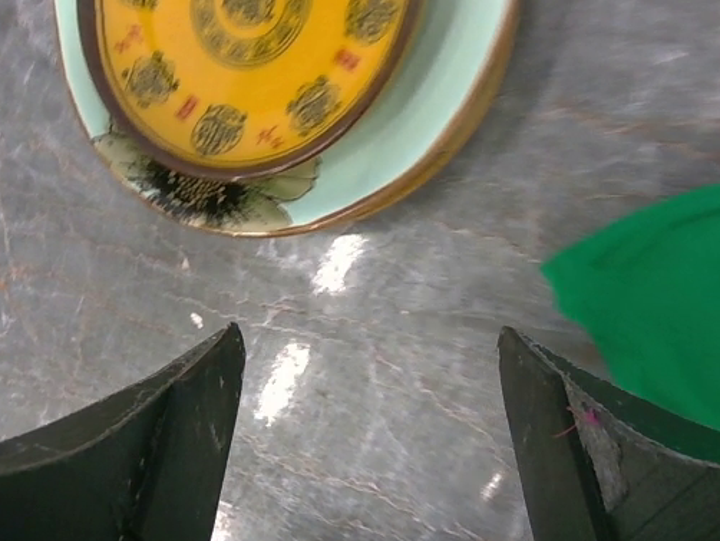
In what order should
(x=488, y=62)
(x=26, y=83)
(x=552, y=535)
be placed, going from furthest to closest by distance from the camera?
(x=26, y=83) > (x=488, y=62) > (x=552, y=535)

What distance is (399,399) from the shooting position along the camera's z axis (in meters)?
0.237

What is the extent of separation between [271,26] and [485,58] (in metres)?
0.088

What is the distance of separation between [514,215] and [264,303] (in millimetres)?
117

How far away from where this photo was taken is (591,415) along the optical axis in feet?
0.287

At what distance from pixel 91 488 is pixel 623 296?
14.1cm

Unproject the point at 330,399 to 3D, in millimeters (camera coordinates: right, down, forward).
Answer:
(-13, 57, 249)

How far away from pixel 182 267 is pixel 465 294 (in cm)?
13.7

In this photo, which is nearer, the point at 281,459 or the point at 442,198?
the point at 442,198

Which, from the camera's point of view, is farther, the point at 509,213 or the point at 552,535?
the point at 509,213

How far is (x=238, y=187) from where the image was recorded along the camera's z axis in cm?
22.8

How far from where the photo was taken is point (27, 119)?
304 millimetres

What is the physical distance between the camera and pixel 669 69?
0.192 m

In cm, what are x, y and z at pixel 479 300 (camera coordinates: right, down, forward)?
(4.8, 1.2, 22.2)

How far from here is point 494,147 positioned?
216 millimetres

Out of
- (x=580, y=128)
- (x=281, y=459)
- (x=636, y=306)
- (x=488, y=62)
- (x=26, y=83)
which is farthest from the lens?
(x=26, y=83)

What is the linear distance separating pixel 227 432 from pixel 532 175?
5.69 inches

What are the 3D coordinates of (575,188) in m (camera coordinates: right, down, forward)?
(0.081, -0.030, 0.206)

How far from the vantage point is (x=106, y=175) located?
0.287 metres

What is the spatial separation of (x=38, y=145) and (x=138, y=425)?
0.271 metres

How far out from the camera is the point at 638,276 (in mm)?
159

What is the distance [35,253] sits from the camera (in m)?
0.308

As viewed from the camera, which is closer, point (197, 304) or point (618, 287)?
point (618, 287)
